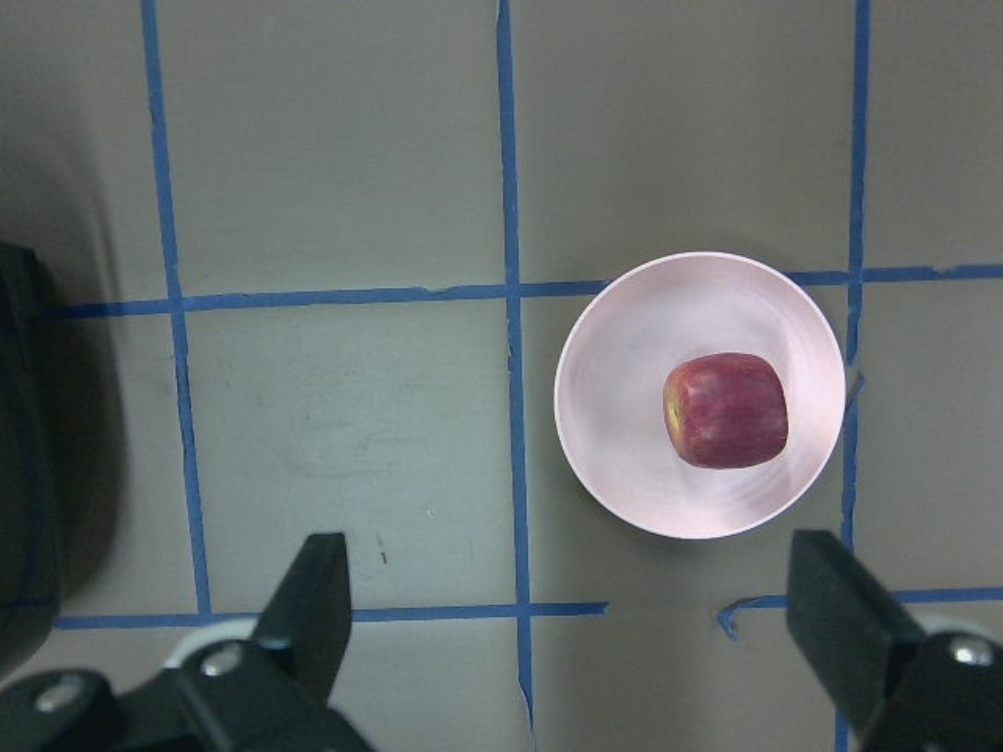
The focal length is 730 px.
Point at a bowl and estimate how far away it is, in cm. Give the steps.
Pixel: (677, 309)
Edge pixels: (554, 395), (843, 395)
Size in pixels = 843 - 554 = 289 px
True size ≈ 19.5 cm
Distance from the camera = focal length · true size / size in pixels = 730 · 19.5 / 289 = 49.3 cm
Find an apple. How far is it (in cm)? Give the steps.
Pixel: (723, 400)
Edge pixels: (667, 420), (784, 401)
Size in pixels = √((784 - 667)² + (420 - 401)²) = 119 px
True size ≈ 7.3 cm
Distance from the camera = focal length · true size / size in pixels = 730 · 7.3 / 119 = 44.8 cm
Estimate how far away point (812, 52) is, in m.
0.488
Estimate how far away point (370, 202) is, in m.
0.504
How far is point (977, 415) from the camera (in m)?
0.522
